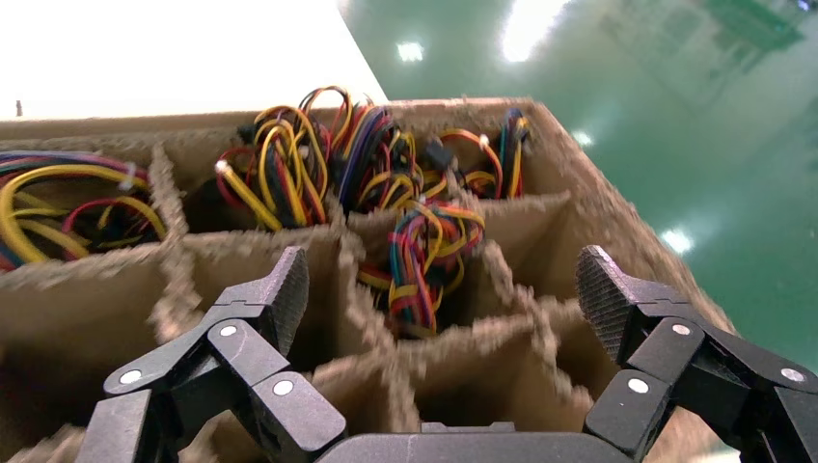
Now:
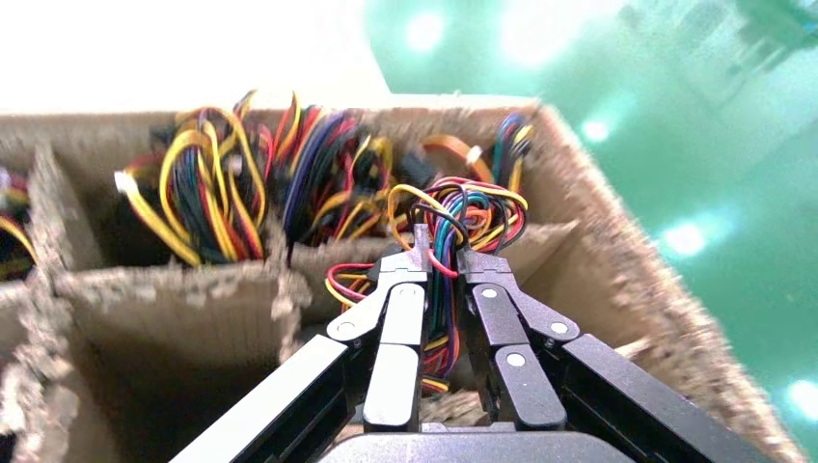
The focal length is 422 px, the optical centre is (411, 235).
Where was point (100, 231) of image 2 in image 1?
[192, 213]
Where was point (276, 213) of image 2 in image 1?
[332, 189]
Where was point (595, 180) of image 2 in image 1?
[583, 160]
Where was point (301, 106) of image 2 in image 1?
[352, 106]
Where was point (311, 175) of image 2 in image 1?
[361, 158]
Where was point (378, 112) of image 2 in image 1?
[406, 109]
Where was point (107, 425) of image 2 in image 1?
hidden
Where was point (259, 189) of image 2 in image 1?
[324, 170]
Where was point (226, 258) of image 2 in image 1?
[298, 224]
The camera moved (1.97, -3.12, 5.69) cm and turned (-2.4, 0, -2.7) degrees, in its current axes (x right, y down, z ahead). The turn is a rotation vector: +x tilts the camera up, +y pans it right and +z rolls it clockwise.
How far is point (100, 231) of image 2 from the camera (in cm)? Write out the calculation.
Match in image 1: (192, 213)
Lens distortion: small
Without the rotation = (192, 213) rotated by (2.4, 0, 2.7) degrees = (193, 185)
Parallax in x = 193 - 100 = 93 px
Pixels from centre = 193 - 411 = -218 px
Depth = (focal length * move right - pixels from centre * move ahead) / parallax = (422 * 1.97 - (-218) * 5.69) / 93 = (831.34 - (-1240.42)) / 93 = 2071.76 / 93 = 22.3 cm
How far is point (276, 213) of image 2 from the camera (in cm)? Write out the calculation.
Match in image 1: (332, 189)
Lens distortion: small
Without the rotation = (332, 189) rotated by (2.4, 0, 2.7) degrees = (334, 167)
Parallax in x = 334 - 276 = 58 px
Pixels from centre = 334 - 411 = -77 px
Depth = (focal length * move right - pixels from centre * move ahead) / parallax = (422 * 1.97 - (-77) * 5.69) / 58 = (831.34 - (-438.13)) / 58 = 1269.47 / 58 = 21.9 cm
